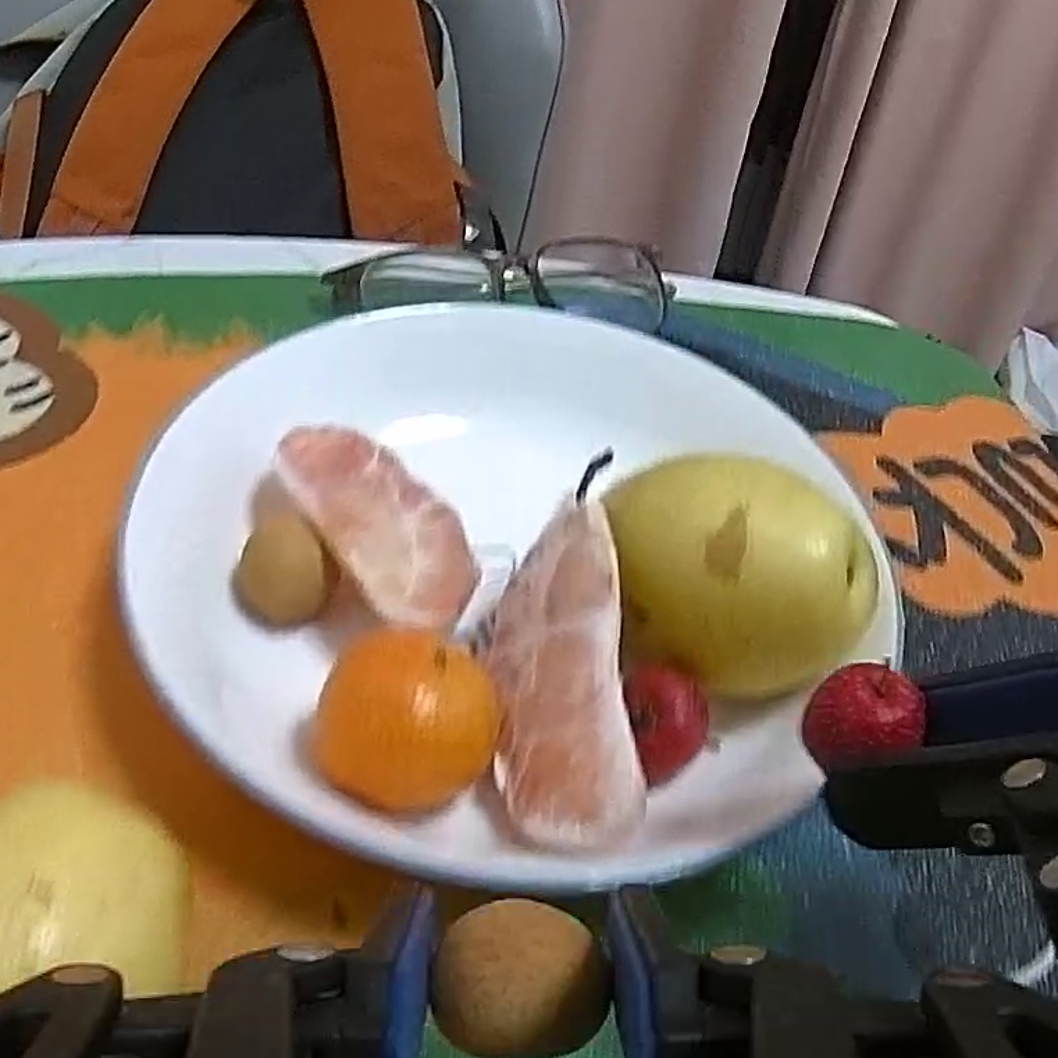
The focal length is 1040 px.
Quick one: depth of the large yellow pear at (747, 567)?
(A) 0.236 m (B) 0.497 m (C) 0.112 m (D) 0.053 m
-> A
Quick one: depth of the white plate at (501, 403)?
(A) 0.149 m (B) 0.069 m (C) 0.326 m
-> C
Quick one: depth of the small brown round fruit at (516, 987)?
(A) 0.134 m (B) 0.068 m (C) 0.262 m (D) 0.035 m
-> A
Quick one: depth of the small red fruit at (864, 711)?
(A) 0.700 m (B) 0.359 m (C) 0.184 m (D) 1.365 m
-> C
